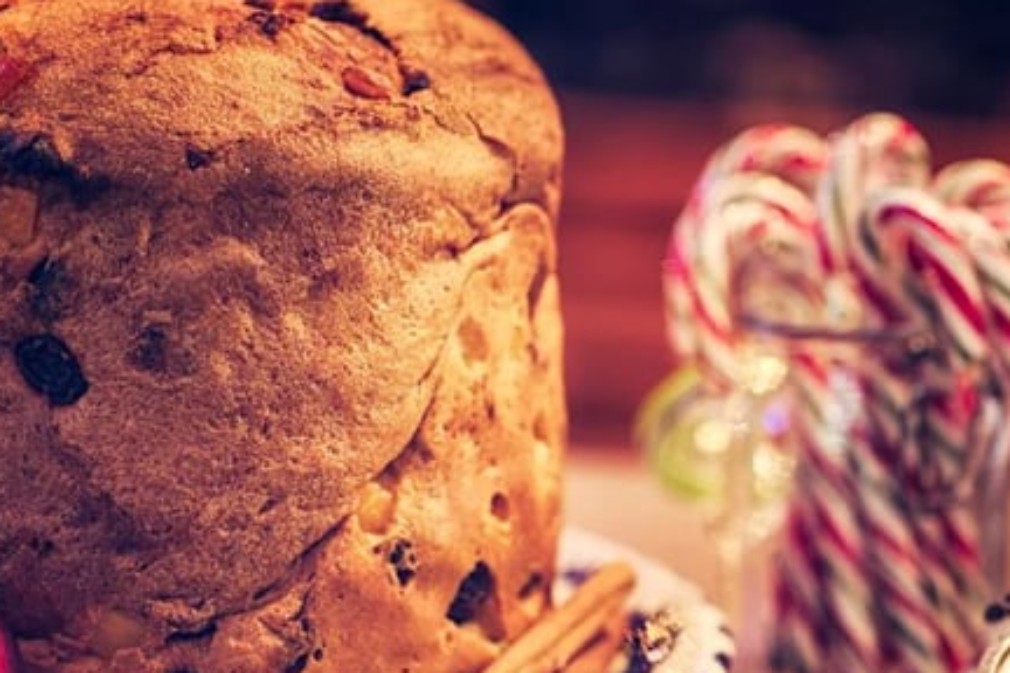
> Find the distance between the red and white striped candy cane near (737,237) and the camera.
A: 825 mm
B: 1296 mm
A: 825 mm
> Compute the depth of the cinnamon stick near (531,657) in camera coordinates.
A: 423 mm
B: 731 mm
B: 731 mm
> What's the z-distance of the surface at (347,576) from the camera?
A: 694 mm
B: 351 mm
A: 694 mm
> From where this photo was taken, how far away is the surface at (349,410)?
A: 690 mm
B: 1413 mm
A: 690 mm
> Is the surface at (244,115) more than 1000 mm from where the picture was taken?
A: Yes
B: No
B: No
